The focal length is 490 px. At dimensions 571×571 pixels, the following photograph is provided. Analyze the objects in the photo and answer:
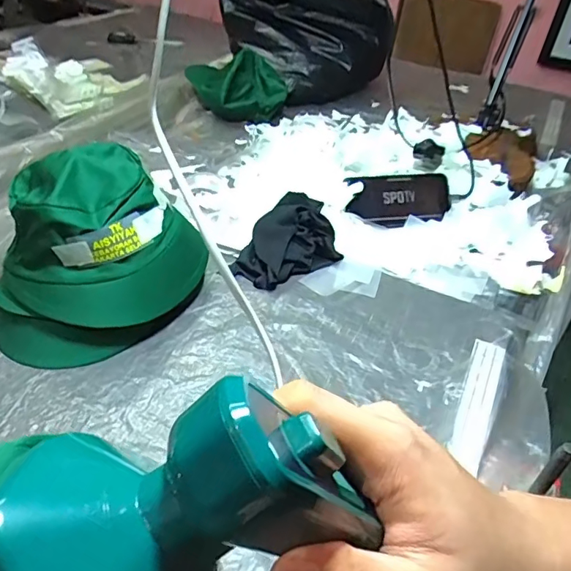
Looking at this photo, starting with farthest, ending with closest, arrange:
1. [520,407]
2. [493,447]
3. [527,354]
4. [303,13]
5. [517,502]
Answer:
[303,13] → [527,354] → [520,407] → [493,447] → [517,502]

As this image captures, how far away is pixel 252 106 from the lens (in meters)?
0.96

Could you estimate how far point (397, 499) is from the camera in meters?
0.19

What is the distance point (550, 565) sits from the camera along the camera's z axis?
208 millimetres

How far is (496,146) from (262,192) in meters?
0.43

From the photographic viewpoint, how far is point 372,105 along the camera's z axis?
1.13 metres

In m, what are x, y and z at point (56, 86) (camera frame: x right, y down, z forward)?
(-0.431, -0.376, 0.932)

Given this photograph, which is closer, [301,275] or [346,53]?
[301,275]

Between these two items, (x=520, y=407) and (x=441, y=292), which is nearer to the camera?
(x=520, y=407)

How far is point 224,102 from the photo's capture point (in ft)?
3.22

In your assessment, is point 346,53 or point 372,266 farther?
point 346,53

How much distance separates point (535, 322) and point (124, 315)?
0.49m

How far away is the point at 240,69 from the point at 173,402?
835mm

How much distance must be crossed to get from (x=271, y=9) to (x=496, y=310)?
827 millimetres

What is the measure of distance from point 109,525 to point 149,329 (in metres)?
0.39

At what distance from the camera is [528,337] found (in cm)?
60.7

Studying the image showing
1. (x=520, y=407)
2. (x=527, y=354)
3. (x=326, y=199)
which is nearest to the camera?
(x=520, y=407)

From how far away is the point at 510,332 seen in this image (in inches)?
22.00

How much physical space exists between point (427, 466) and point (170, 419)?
0.998ft

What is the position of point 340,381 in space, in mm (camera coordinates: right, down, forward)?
(55, 97, 498)

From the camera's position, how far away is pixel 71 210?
44.6cm

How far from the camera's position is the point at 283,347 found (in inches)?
20.74

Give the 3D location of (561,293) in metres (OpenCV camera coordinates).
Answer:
(0.361, 0.011, 0.645)
